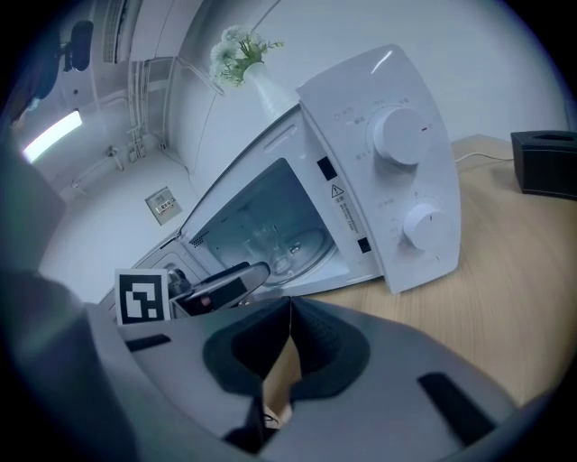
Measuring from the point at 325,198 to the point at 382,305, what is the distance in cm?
16.9

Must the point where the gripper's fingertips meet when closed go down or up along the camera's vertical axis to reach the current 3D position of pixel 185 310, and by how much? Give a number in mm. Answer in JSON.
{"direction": "down", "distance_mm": 30}

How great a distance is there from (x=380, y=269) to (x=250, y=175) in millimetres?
214

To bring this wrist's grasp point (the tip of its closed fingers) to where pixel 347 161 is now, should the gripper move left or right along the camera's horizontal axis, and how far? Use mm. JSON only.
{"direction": "right", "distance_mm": 52}

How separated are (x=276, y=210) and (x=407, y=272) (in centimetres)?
40.2

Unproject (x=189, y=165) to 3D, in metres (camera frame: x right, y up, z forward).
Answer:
(-1.802, 1.159, 1.971)

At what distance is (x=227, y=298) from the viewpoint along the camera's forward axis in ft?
0.44

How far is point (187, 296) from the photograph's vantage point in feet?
0.38

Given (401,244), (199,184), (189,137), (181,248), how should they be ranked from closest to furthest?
1. (401,244)
2. (181,248)
3. (189,137)
4. (199,184)

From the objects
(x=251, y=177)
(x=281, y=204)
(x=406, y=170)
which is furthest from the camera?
(x=281, y=204)

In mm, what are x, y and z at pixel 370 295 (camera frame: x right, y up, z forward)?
(123, -101, 182)

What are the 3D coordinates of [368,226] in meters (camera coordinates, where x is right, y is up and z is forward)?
(0.078, 0.003, 0.126)

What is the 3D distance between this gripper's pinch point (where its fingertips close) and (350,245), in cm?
10.9

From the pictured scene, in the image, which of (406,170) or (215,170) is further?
(215,170)

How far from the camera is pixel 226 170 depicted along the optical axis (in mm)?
157

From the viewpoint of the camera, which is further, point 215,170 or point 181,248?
point 215,170

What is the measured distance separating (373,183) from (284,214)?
376 mm

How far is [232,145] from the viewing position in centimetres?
125.2

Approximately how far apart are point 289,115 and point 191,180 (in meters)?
2.99

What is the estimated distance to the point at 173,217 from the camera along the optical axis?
196.8 cm

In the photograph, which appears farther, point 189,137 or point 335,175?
point 189,137

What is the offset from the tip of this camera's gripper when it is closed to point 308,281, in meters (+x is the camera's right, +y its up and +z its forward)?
(0.039, -0.037, 0.124)

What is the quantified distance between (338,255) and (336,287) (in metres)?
0.06

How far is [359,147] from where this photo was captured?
3.41 inches

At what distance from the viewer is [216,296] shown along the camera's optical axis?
130mm

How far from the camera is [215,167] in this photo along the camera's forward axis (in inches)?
63.26

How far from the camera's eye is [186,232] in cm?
25.2
